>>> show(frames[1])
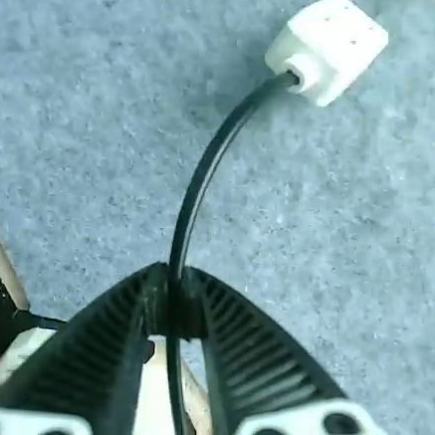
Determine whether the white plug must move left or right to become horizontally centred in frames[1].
left
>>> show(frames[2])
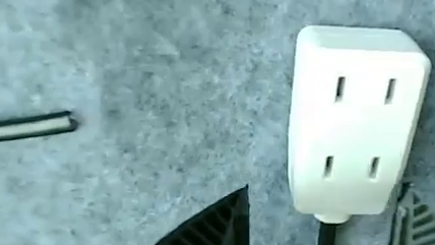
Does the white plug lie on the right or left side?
right
